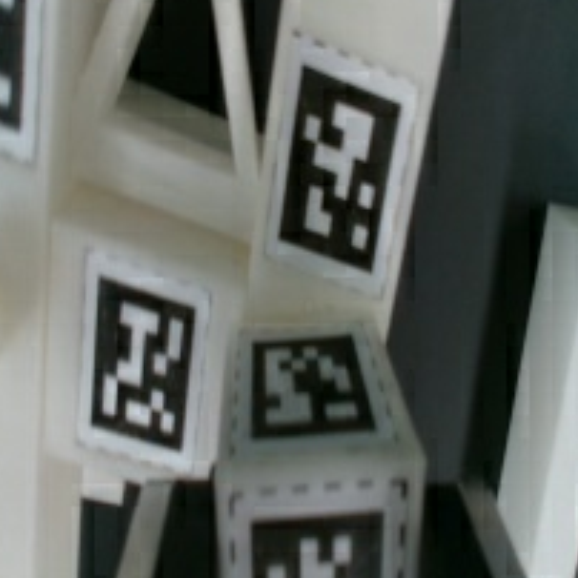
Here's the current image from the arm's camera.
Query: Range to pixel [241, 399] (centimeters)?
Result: About 7.3 centimeters from the camera.
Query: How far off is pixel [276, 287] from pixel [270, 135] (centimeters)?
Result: The distance is about 1.8 centimeters.
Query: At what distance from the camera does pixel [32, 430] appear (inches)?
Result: Close to 3.9 inches.
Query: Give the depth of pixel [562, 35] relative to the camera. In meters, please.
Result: Looks like 0.184 meters.
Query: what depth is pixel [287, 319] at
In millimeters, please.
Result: Depth: 97 millimeters.
